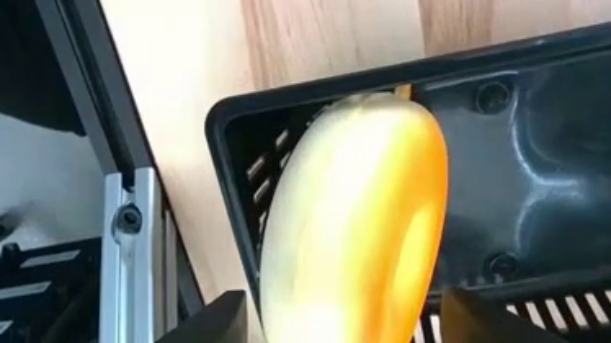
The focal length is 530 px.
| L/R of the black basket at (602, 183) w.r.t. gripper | right |
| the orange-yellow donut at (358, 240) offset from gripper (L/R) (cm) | right 0.2 |
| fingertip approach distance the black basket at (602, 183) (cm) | 8.3 |
